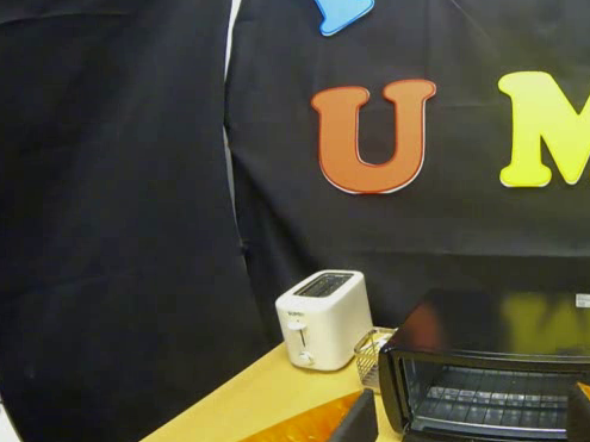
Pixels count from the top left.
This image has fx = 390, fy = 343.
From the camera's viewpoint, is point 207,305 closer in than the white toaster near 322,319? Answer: no
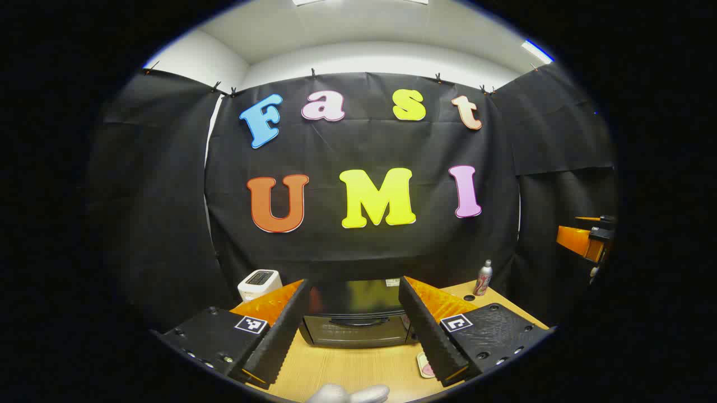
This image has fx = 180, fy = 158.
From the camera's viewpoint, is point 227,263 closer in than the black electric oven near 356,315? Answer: no
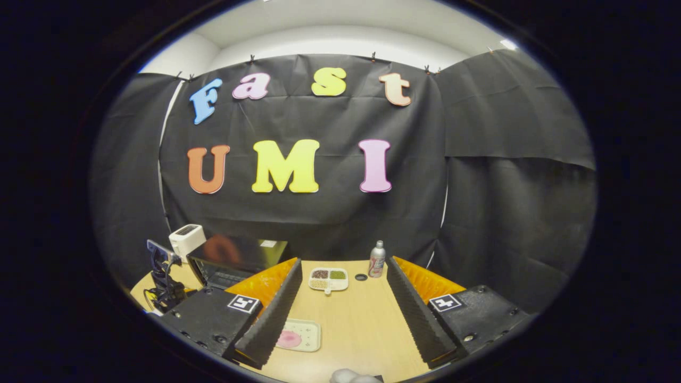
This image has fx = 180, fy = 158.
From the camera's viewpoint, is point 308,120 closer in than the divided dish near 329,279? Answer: no
